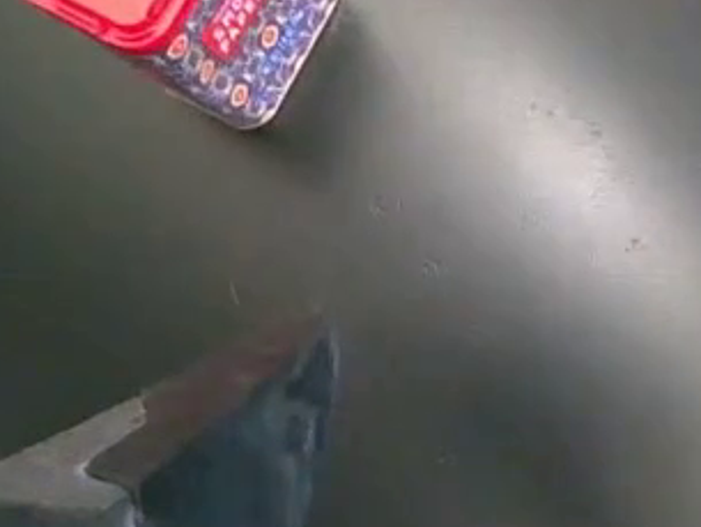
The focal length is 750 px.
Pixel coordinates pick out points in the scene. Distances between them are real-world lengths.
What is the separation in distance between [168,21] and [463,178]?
0.357 ft

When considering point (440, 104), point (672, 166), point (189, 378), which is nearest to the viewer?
point (189, 378)

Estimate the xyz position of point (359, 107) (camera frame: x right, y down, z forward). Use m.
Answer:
(0.004, -0.057, 0.274)

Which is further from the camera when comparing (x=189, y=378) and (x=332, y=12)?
(x=332, y=12)

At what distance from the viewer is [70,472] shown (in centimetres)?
6.6

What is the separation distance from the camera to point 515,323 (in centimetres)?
25.1

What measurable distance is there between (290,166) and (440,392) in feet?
0.315

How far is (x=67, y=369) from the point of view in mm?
289

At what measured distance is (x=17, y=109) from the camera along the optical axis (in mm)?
307

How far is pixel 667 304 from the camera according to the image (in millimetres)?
238

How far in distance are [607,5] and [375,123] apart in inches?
3.74

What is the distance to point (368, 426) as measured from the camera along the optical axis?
10.21 inches

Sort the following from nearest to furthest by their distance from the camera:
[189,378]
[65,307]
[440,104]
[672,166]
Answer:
[189,378] < [672,166] < [440,104] < [65,307]

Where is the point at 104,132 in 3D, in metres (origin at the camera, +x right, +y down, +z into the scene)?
(-0.089, -0.049, 0.297)

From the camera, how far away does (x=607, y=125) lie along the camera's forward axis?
0.821 feet

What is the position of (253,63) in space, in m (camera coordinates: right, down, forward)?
(-0.031, -0.066, 0.255)

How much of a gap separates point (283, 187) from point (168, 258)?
0.156ft

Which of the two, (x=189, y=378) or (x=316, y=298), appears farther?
(x=316, y=298)

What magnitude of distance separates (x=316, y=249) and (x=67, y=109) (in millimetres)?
111

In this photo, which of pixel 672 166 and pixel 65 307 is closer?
pixel 672 166

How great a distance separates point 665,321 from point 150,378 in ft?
0.583

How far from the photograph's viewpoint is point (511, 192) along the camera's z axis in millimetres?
256

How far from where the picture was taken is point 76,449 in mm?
70
